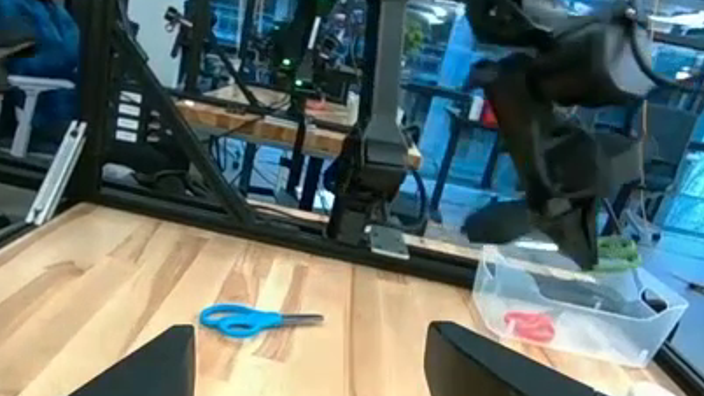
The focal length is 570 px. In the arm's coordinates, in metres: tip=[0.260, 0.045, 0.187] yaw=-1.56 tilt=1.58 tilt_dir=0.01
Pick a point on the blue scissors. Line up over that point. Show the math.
Blue scissors: at (235, 321)
Going straight down, the gripper lands: below the image
Gap right in the image ≈ -0.017 m
Gap up in the image ≈ 0.388 m
Image right, in the arm's axes = (cos(yaw), sin(yaw)) = (cos(-1.56), sin(-1.56)) = (0.011, -1.000)
Image up, in the arm's axes = (-sin(yaw), cos(yaw)) = (1.000, 0.011)
Move = gap right × image right + gap up × image up = -0.017 × (0.011, -1.000) + 0.388 × (1.000, 0.011) = (0.388, 0.021) m
New position = tip + move = (0.260, 0.045) + (0.388, 0.021) = (0.648, 0.066) m
Length of the move = √(0.388² + 0.021²) = 0.389 m
Lined up before moving (within 0.02 m)? 0.389 ≥ 0.02, so no
